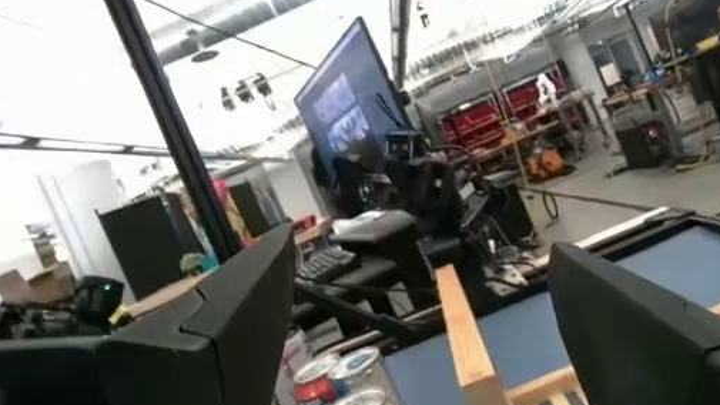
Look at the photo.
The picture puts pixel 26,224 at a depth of four hundred fifty-two centimetres.
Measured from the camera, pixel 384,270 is one hundred twenty-three centimetres away.
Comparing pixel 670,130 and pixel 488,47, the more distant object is pixel 488,47.
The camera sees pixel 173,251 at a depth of four hundred seventy-two centimetres.
